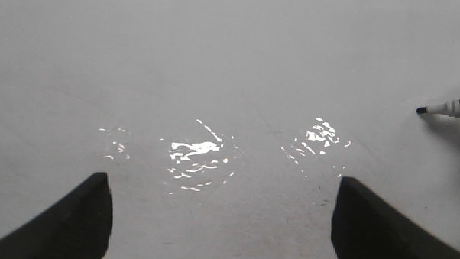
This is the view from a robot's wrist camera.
How far in front of the tool tip does the marker sit along the gripper's pointing direction, ignoring sideways offset?
1: 6.9 inches
2: 12.1 inches
1
Does the end effector need a leftward or rightward shift to align with the marker?
1: right
2: left
1
